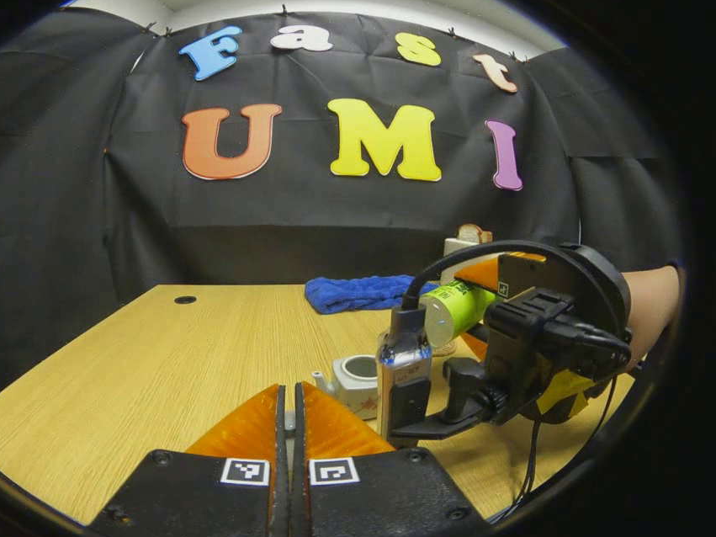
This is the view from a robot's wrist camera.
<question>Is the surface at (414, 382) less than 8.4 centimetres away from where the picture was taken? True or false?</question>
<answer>false</answer>
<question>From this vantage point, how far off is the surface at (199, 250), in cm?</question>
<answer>63.5 centimetres</answer>
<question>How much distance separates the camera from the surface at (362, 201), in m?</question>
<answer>0.713 metres</answer>
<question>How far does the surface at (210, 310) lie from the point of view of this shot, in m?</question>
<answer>0.475 metres</answer>
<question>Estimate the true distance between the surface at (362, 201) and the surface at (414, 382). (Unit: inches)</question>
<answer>24.9 inches</answer>
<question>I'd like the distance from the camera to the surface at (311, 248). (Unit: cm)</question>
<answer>70.3 centimetres</answer>
